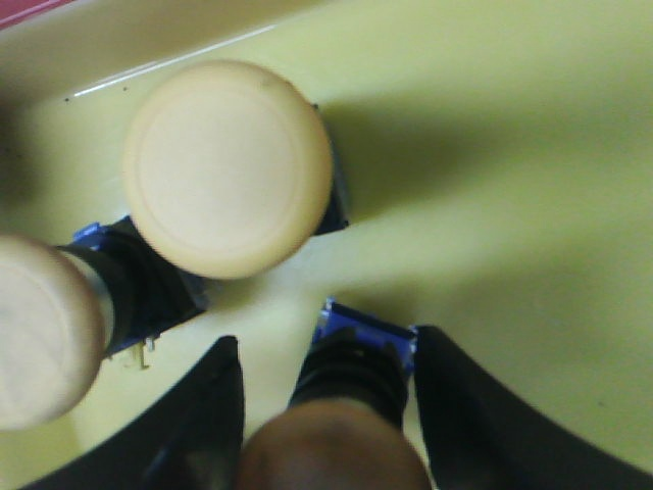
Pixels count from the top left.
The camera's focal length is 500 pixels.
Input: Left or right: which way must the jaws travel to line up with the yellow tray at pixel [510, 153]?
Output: right
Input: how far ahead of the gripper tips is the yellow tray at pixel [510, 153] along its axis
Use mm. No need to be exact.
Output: 59
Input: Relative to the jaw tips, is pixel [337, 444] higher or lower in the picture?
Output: lower
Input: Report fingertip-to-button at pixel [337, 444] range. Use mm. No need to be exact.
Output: 38
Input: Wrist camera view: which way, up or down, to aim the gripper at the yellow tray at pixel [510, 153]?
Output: up
